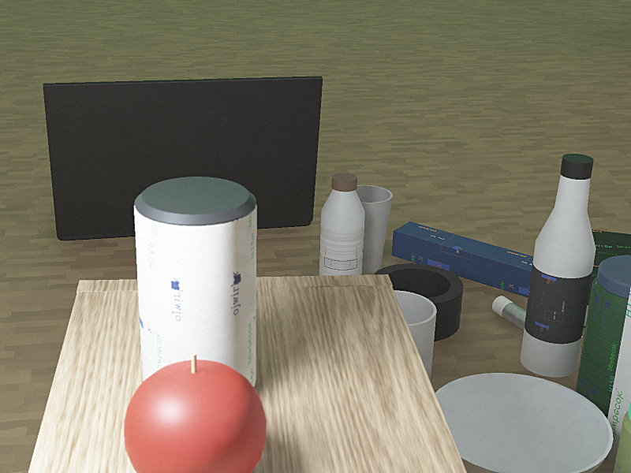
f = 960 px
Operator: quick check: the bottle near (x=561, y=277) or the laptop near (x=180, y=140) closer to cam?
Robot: the bottle
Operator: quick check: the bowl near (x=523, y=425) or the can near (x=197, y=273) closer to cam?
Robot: the can
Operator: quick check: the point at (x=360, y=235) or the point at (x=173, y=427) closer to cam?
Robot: the point at (x=173, y=427)
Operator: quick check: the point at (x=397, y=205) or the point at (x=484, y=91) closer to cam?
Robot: the point at (x=397, y=205)
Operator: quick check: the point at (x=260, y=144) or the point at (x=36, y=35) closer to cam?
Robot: the point at (x=260, y=144)
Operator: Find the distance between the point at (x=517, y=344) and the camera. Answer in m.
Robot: roughly 1.07 metres
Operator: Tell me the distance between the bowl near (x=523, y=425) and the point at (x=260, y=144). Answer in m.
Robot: roughly 0.55 metres
